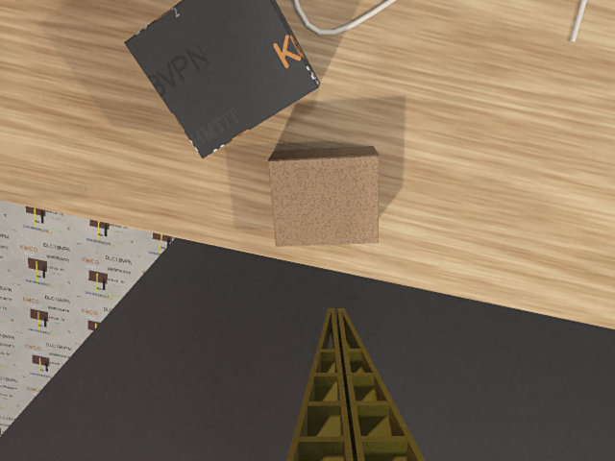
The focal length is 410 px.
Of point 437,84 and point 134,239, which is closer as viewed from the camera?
point 437,84

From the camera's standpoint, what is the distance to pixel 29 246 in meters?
1.150

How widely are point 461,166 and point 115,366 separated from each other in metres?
0.510

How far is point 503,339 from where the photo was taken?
0.838 m

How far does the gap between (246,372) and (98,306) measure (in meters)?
0.812

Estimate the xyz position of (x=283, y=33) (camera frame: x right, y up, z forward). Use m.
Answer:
(-0.011, 0.094, 0.195)

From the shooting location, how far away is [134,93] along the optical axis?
0.275 metres

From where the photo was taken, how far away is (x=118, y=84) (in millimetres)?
273

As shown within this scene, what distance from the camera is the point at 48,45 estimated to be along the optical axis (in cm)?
26.6

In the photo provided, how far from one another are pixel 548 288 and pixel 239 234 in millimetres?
239

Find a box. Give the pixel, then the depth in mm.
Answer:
(325, 196), 261 mm

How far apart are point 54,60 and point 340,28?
0.187 metres

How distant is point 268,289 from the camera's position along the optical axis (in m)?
0.824

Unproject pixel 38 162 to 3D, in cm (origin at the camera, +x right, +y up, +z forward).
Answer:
(-19.2, 4.9, 29.5)

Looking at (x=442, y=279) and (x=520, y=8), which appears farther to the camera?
(x=442, y=279)

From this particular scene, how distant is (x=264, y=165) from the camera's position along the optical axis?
28.9cm

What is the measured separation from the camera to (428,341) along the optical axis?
77.4 centimetres

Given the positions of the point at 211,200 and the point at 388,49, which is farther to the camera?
the point at 211,200
